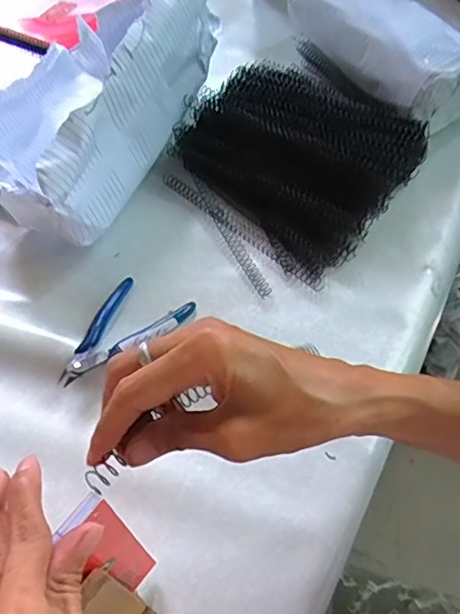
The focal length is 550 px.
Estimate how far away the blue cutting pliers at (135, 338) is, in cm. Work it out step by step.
Opposite edges: (59, 378), (196, 306)
Real size across the line of sight ≈ 13.0 cm
Size in pixels = √((196 - 59)² + (378 - 306)²) = 155 px
Distance from the camera = focal length · real size / size in pixels = 550 · 13.0 / 155 = 46.1 cm
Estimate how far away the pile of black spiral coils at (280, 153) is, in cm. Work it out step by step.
Opposite edges: (393, 105), (253, 287)
Real size across the line of sight ≈ 23.2 cm
Size in pixels = √((393 - 253)² + (287 - 105)²) = 230 px
Distance from the camera = focal length · real size / size in pixels = 550 · 23.2 / 230 = 55.5 cm
